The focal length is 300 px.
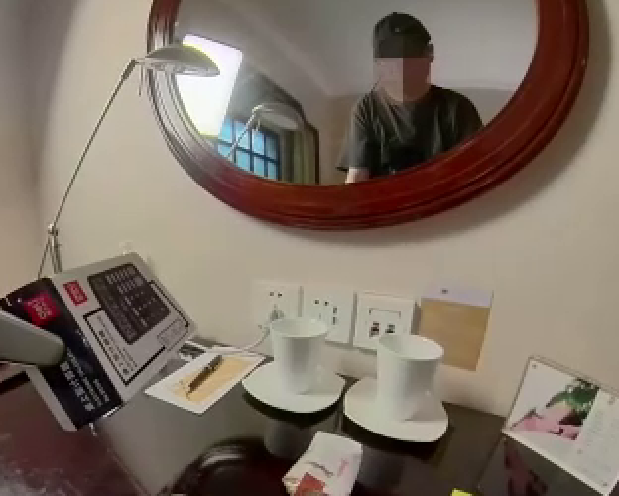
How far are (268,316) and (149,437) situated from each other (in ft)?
1.06

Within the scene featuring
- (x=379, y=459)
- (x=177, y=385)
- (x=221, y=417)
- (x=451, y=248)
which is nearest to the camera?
(x=379, y=459)

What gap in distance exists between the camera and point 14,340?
0.10 meters

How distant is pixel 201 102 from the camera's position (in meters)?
0.59

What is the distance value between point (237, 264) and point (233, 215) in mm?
97

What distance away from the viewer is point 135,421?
0.969 feet

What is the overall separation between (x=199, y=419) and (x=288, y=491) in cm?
16.1

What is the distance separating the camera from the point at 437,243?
1.533ft

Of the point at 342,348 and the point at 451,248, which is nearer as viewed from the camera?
the point at 451,248

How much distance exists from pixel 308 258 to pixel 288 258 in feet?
0.12

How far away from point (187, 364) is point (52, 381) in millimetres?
386

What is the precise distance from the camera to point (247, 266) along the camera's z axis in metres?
0.58

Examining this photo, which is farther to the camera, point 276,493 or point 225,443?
point 225,443

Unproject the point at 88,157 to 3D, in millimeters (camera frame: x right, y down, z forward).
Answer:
(-612, -315, 747)

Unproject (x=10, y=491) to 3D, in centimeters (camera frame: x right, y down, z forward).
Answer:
(-28.3, 23.3, 12.7)

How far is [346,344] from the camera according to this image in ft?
1.68

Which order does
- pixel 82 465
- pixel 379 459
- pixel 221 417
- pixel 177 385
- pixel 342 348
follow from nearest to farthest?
pixel 82 465, pixel 379 459, pixel 221 417, pixel 177 385, pixel 342 348

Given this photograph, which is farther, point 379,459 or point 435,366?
point 435,366

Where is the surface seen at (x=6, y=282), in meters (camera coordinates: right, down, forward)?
(-1.093, 0.048, 0.742)

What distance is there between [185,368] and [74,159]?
2.606ft

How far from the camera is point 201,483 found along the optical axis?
0.726ft

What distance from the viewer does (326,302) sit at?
52.6cm

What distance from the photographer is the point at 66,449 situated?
0.21 meters
